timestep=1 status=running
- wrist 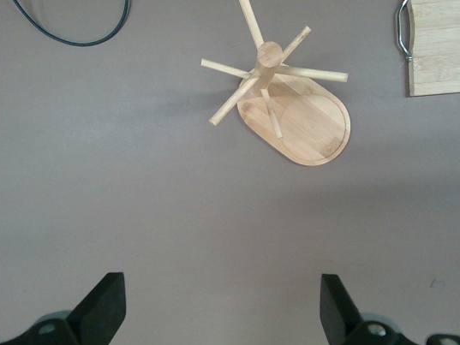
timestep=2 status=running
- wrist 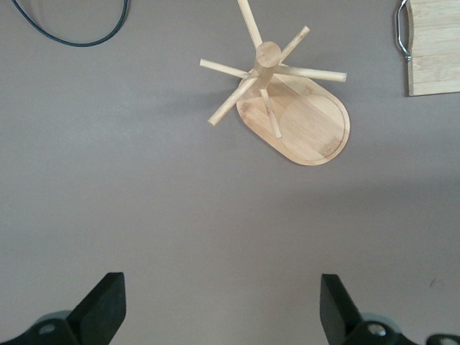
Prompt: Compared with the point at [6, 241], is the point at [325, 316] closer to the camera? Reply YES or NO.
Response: YES.

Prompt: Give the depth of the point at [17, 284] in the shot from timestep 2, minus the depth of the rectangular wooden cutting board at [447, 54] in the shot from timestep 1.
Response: 11.2 centimetres.

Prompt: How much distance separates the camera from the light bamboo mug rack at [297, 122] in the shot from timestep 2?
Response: 58.9 centimetres.

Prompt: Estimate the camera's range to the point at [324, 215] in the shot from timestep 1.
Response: 61.8 centimetres.

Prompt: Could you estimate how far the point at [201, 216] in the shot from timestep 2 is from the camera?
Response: 63.1 centimetres.

